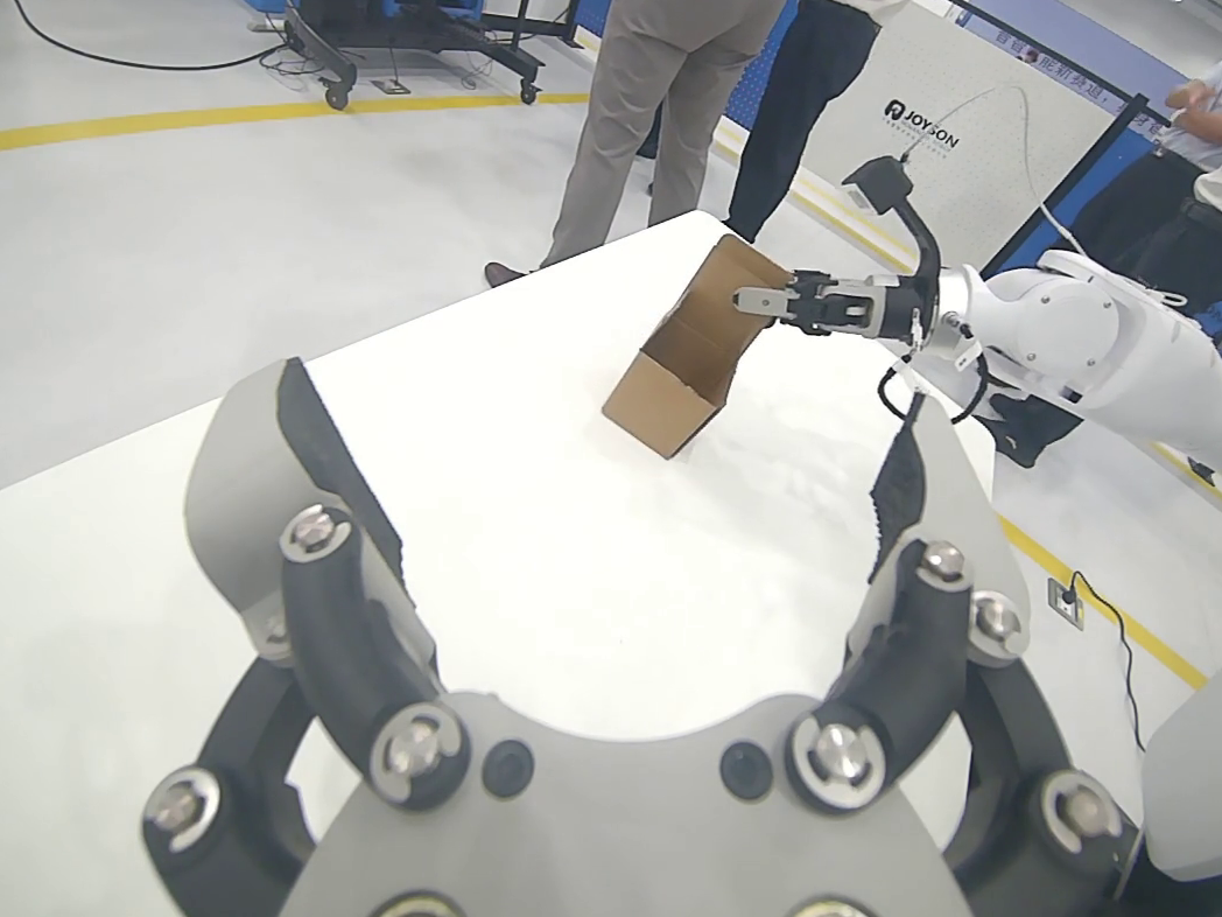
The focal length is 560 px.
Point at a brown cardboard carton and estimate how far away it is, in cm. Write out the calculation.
Position in the image: (685, 369)
Edges: (640, 441), (763, 256)
Span in pixels = sqrt((763 - 640)^2 + (441 - 256)^2) = 222 px
True span ≈ 19.6 cm
Distance from the camera = focal length * true span / span in pixels = 560 * 19.6 / 222 = 49.4 cm
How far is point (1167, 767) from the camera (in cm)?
43.4
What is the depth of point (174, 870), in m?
0.06
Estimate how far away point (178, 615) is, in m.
0.28
